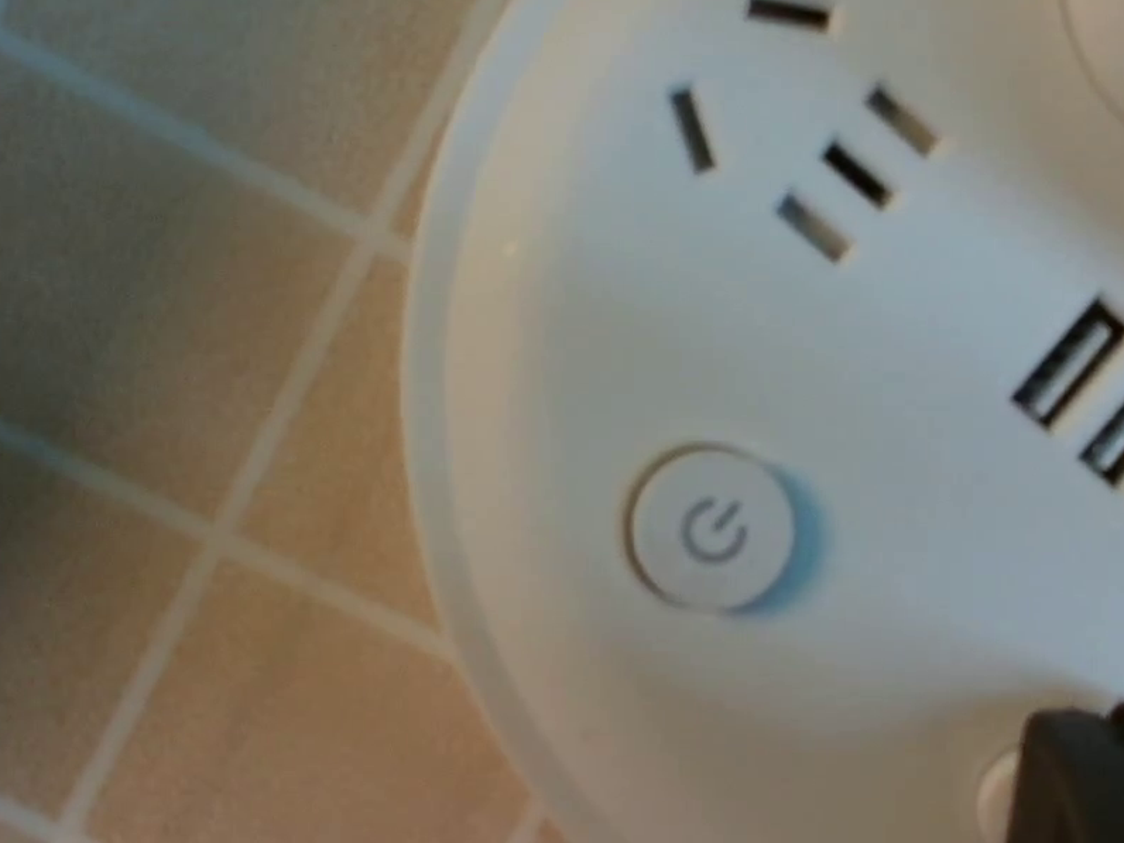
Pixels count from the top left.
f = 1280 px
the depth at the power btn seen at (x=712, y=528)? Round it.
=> 11 centimetres
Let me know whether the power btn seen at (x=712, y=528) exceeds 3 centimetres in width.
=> nope
